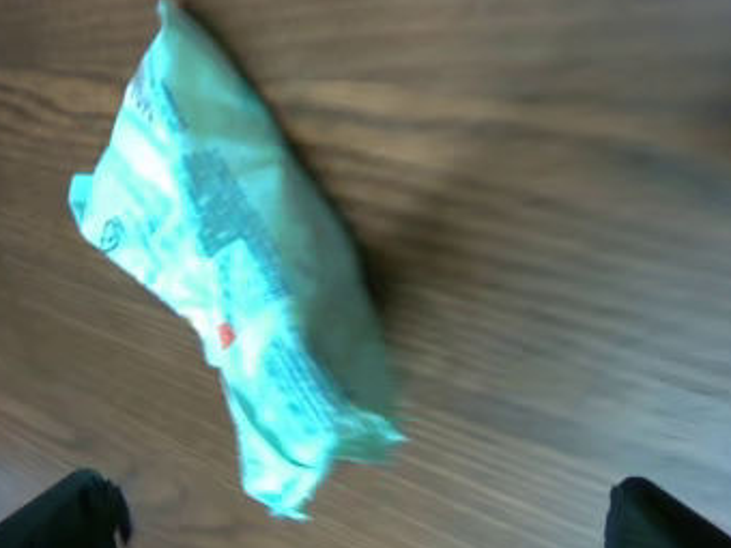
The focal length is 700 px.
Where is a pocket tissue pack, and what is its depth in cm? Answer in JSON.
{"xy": [201, 207], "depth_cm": 15.6}
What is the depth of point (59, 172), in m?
0.244
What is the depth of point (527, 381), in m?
0.164
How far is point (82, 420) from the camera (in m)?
0.306
